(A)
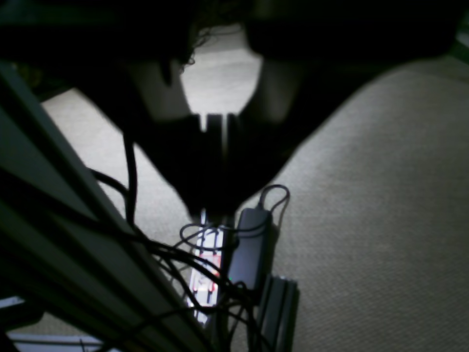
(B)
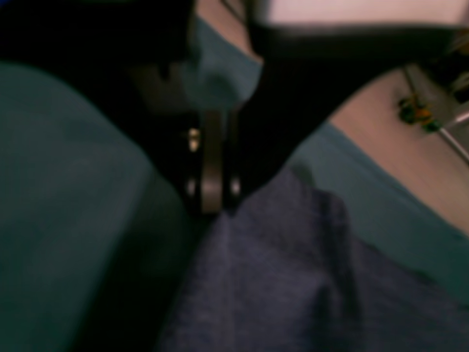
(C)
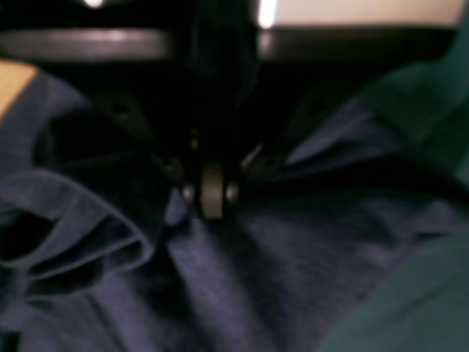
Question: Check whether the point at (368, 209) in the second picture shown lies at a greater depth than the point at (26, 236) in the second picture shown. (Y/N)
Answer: Y

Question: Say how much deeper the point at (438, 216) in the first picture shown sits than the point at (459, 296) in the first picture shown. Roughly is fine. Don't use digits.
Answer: one hundred twenty-three millimetres

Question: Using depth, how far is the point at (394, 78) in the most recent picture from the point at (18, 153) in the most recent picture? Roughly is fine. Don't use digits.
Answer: two hundred two millimetres

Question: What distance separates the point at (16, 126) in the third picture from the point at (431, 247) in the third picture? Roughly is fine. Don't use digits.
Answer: two hundred twenty-nine millimetres

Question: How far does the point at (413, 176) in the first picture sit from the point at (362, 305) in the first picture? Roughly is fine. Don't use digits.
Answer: four hundred two millimetres

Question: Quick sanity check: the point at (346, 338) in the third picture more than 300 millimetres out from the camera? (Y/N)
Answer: N

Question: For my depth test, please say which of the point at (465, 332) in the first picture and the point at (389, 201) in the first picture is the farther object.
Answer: the point at (389, 201) in the first picture

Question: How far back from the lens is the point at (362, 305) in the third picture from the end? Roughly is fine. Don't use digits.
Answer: five hundred thirty-six millimetres

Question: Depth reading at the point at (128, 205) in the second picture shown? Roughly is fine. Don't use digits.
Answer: one hundred twenty-two millimetres

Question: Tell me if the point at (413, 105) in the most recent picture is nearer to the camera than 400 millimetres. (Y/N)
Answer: Y

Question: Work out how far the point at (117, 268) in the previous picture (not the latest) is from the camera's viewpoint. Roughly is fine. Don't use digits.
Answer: one hundred seven millimetres

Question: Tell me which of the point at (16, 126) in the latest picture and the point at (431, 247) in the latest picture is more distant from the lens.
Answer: the point at (431, 247) in the latest picture

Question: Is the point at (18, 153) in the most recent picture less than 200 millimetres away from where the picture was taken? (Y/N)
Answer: Y

